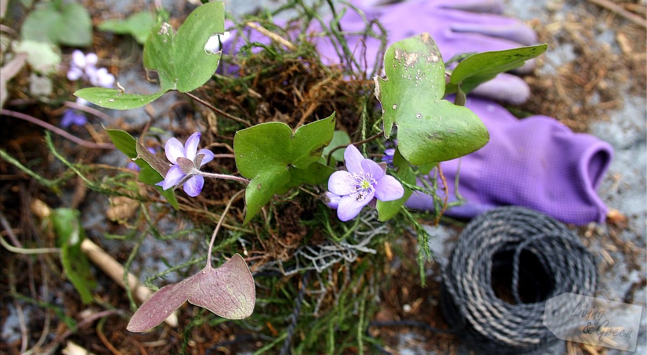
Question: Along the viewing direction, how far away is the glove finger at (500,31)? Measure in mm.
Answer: 449 mm from the camera.

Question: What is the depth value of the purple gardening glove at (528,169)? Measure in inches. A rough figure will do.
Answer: I'd estimate 16 in.

